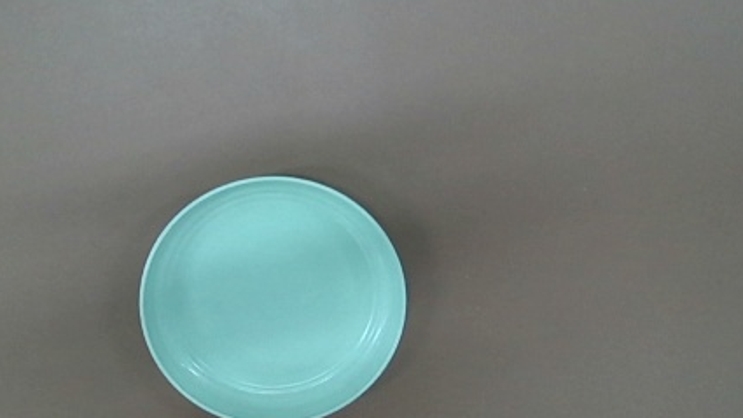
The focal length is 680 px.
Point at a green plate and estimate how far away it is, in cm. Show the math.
Location: (271, 282)
Edges: (140, 301), (404, 301)
Span in the image = 404 - 140 = 264 px
Physical span: about 19.7 cm
Distance from the camera = focal length * physical span / span in the image = 680 * 19.7 / 264 = 50.7 cm
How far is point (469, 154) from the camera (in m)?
0.515
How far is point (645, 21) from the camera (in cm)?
49.9
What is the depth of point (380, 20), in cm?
48.7
